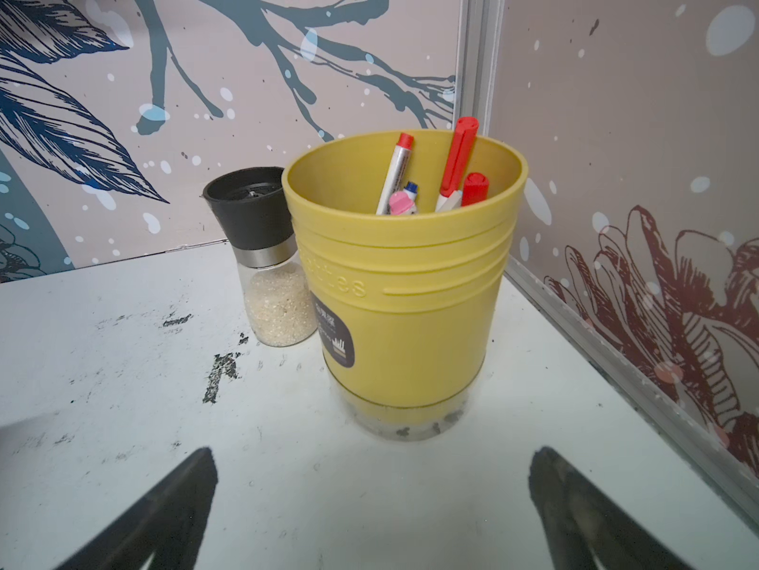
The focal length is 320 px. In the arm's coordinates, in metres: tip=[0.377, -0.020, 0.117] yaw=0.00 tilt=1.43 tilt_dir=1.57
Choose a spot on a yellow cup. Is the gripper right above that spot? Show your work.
Yellow cup: at (402, 276)
Going straight down, the gripper lands: below the image
Offset right in the image: about 0.013 m
Offset up in the image: about 0.055 m
Image right, in the arm's axes = (cos(yaw), sin(yaw)) = (cos(0.00), sin(0.00)) = (1.000, 0.000)
Image up, in the arm's axes = (-sin(yaw), cos(yaw)) = (0.000, 1.000)
Move = offset right * image right + offset up * image up = 0.013 * (1.000, 0.000) + 0.055 * (0.000, 1.000) = (0.013, 0.055) m
Goal = tip + move = (0.377, -0.020) + (0.013, 0.055) = (0.390, 0.035) m
Distance to move = sqrt(0.013^2 + 0.055^2) = 0.057 m
Lined up (within 0.02 m)? 0.057 >= 0.02, so no
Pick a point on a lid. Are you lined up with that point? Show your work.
Lid: at (254, 203)
Going straight down, the gripper lands: below the image
Offset right in the image: about -0.073 m
Offset up in the image: about 0.145 m
Image right, in the arm's axes = (cos(yaw), sin(yaw)) = (cos(0.00), sin(0.00)) = (1.000, 0.000)
Image up, in the arm's axes = (-sin(yaw), cos(yaw)) = (0.000, 1.000)
Move = offset right * image right + offset up * image up = -0.073 * (1.000, 0.000) + 0.145 * (0.000, 1.000) = (-0.073, 0.145) m
Goal = tip + move = (0.377, -0.020) + (-0.073, 0.145) = (0.304, 0.125) m
Distance to move = sqrt((-0.073)^2 + 0.145^2) = 0.162 m
Lined up (within 0.02 m)? 0.162 >= 0.02, so no
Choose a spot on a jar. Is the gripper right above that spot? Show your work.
Jar: at (263, 254)
Going straight down, the gripper lands: below the image
Offset right in the image: about -0.078 m
Offset up in the image: about 0.152 m
Image right, in the arm's axes = (cos(yaw), sin(yaw)) = (cos(0.00), sin(0.00)) = (1.000, 0.000)
Image up, in the arm's axes = (-sin(yaw), cos(yaw)) = (0.000, 1.000)
Move = offset right * image right + offset up * image up = -0.078 * (1.000, 0.000) + 0.152 * (0.000, 1.000) = (-0.078, 0.152) m
Goal = tip + move = (0.377, -0.020) + (-0.078, 0.152) = (0.299, 0.132) m
Distance to move = sqrt((-0.078)^2 + 0.152^2) = 0.171 m
Lined up (within 0.02 m)? 0.171 >= 0.02, so no
